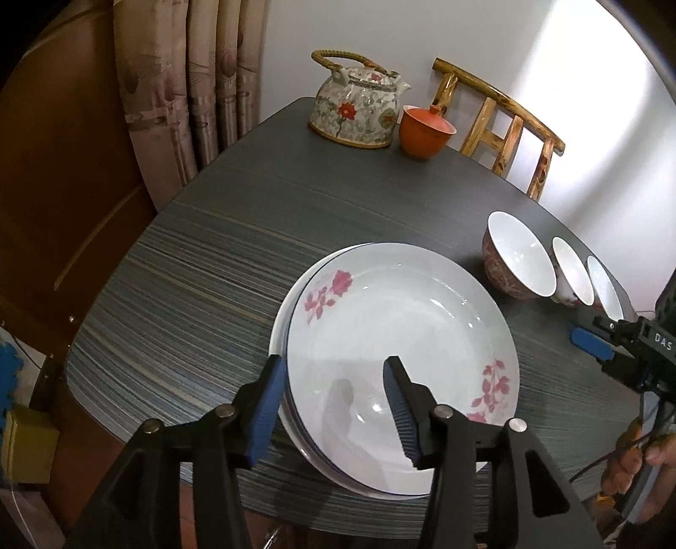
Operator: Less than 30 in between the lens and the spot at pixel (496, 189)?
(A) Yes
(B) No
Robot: A
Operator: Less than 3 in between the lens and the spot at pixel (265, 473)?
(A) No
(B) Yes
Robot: A
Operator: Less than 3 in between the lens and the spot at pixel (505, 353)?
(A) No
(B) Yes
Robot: A
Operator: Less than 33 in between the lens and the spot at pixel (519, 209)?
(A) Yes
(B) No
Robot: A
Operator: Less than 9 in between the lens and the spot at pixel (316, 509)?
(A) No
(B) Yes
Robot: B
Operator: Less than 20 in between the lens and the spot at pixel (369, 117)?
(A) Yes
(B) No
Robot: A
